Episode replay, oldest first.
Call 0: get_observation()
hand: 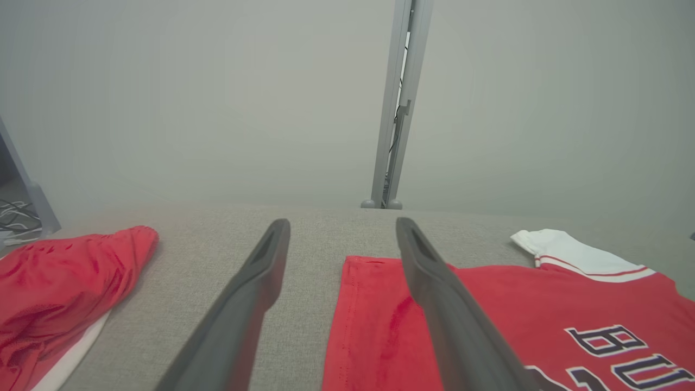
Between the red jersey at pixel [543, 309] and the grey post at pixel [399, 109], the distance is 507mm.
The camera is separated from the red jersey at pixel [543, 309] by 246mm.
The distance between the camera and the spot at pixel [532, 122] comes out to 628mm.
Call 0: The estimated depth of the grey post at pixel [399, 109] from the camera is 625mm.
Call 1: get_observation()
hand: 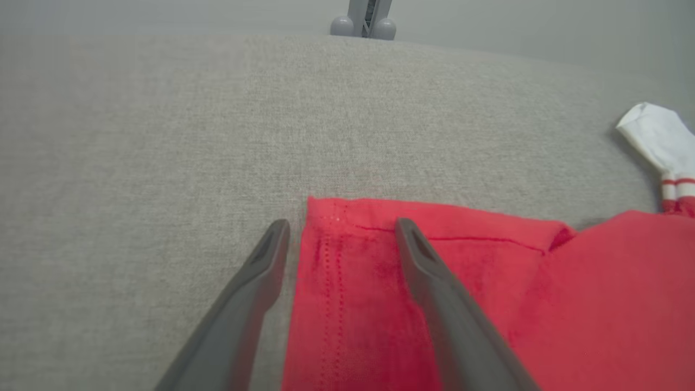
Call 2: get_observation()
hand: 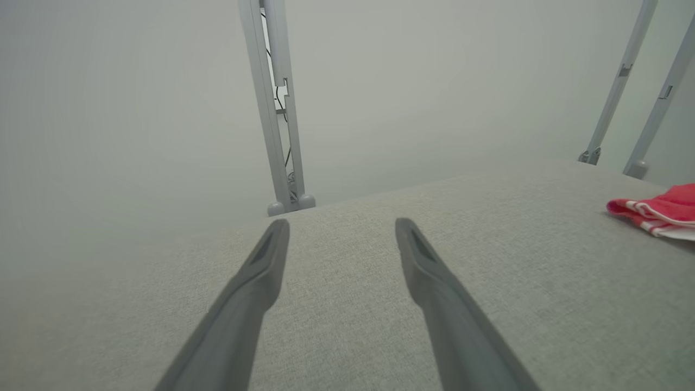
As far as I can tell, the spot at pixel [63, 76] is 393mm from the camera.
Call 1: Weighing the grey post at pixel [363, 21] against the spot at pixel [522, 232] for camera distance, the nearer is the spot at pixel [522, 232].
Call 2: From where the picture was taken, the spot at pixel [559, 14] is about 609mm away.
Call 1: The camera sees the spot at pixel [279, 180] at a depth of 124mm.
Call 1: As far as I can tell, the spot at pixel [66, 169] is 111mm from the camera.
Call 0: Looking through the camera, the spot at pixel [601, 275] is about 302mm away.
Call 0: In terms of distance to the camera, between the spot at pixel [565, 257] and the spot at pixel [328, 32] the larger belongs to the spot at pixel [328, 32].
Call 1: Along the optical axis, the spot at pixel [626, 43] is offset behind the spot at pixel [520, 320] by 399mm.
